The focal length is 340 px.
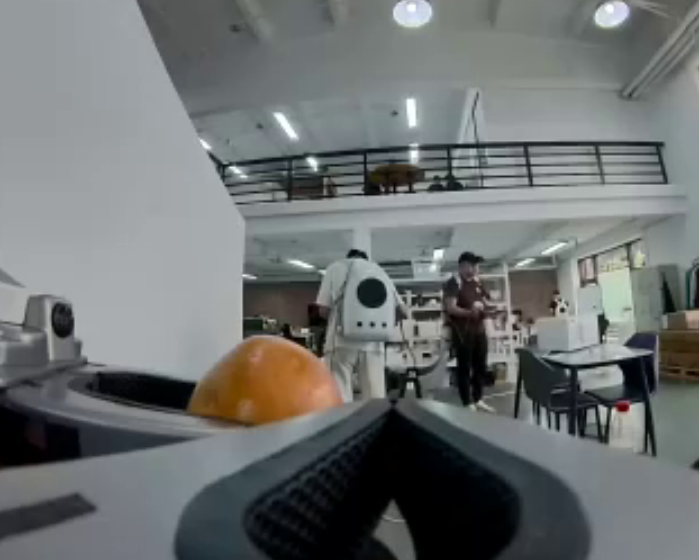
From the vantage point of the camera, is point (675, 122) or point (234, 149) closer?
point (675, 122)

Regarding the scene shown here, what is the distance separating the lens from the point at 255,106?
17.115 ft

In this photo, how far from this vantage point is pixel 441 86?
478.2 centimetres

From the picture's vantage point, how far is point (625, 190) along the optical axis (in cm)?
391.5

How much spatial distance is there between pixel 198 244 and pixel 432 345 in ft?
11.337

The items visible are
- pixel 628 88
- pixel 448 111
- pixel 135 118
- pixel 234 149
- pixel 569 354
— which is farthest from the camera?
pixel 234 149

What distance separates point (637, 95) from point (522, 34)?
2.376 m

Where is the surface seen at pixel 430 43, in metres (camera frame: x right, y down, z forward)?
(1.275, -3.914, 4.696)

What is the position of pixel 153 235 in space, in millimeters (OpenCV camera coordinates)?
(-1179, -241, 1928)

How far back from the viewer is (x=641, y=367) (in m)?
1.694

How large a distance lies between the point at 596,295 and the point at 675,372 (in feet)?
12.382

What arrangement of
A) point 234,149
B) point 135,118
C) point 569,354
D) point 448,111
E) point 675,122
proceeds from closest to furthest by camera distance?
1. point 135,118
2. point 569,354
3. point 675,122
4. point 448,111
5. point 234,149

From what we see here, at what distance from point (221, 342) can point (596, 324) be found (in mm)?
2967

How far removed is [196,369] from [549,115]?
5935 mm

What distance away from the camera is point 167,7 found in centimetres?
418.1

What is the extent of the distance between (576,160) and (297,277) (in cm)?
597.5

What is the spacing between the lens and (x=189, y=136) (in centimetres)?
223.8

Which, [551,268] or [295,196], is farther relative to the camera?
[551,268]

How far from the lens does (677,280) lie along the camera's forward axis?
13.079ft

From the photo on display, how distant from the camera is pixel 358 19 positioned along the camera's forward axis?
4.693 metres

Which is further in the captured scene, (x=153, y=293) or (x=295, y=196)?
(x=295, y=196)

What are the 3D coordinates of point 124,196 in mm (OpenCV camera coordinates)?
(-1219, -408, 1655)

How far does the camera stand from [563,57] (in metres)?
4.318
